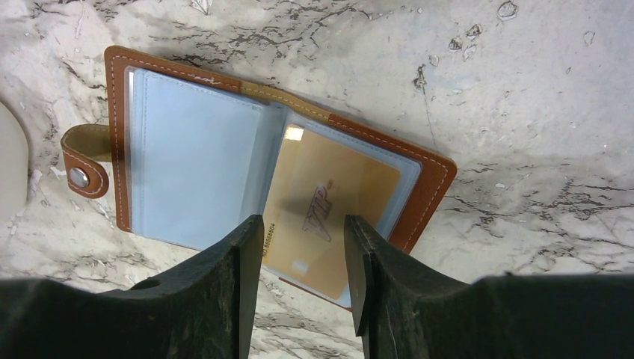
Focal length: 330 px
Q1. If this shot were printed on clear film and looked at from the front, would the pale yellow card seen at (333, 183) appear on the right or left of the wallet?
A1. Right.

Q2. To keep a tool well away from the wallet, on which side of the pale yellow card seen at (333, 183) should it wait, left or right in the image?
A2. Right.

